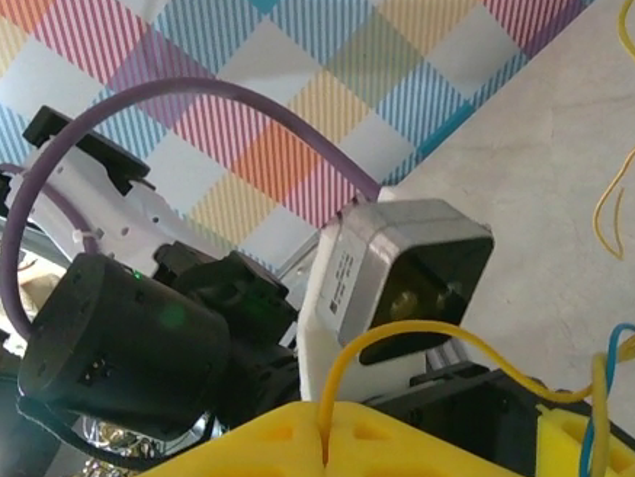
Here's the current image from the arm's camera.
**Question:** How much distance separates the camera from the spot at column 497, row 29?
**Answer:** I'd say 66.8 cm.

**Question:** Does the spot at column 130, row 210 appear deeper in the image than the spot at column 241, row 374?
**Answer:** yes

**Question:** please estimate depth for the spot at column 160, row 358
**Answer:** The depth is 20.5 cm.

